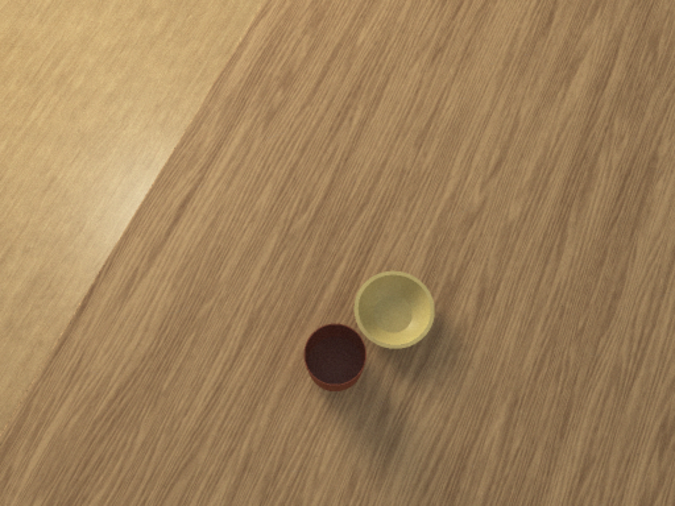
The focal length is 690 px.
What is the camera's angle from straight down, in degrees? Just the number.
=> 20
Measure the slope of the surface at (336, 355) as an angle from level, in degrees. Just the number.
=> 0
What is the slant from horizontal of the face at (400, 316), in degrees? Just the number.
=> 0
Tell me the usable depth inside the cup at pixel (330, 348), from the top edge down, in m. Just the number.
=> 0.043
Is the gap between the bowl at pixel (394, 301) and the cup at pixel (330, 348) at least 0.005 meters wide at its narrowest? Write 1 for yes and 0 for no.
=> 1
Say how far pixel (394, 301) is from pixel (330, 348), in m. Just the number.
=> 0.083
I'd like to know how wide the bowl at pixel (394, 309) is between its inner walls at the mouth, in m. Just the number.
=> 0.072
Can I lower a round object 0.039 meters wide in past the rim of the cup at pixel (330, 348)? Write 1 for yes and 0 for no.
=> 1
